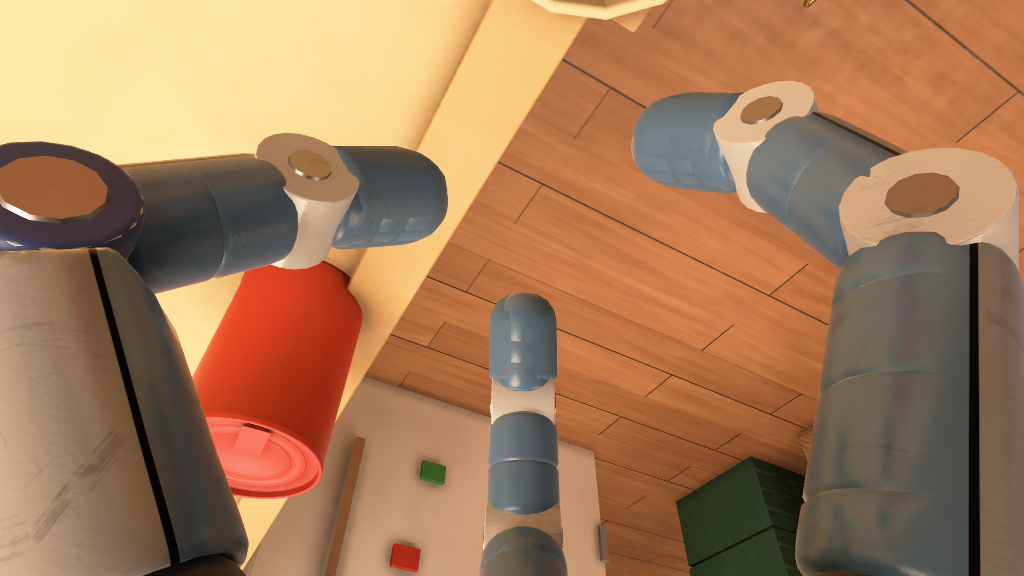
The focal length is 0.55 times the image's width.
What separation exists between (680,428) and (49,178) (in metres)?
2.228

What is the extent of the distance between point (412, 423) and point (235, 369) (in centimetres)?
167.6

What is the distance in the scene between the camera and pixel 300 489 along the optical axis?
12.75 inches

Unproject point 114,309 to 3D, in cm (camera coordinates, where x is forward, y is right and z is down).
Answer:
(6.0, -4.1, 0.2)

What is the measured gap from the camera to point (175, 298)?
389mm

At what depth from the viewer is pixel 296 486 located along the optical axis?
1.070 feet

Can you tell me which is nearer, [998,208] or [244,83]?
[998,208]

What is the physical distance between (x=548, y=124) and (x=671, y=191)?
35.4 cm

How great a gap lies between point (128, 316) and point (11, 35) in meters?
0.310

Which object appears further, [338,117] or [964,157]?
[338,117]

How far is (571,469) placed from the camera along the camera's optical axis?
2.124 m

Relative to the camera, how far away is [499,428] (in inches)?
5.71

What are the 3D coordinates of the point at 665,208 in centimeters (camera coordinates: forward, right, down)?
(145.1, 38.4, -19.9)

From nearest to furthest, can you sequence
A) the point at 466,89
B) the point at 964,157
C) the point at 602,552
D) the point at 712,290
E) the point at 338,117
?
the point at 964,157
the point at 466,89
the point at 338,117
the point at 712,290
the point at 602,552

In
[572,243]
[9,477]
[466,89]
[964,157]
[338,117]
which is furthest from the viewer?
[572,243]

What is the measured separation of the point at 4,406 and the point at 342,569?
5.518ft

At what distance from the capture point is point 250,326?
31.6 centimetres

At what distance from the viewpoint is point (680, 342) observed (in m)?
1.797

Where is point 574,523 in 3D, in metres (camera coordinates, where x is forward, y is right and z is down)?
(1.977, 0.213, 0.803)

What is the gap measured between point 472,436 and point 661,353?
700 mm

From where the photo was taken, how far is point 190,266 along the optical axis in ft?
0.254

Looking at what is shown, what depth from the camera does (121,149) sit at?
12.25 inches
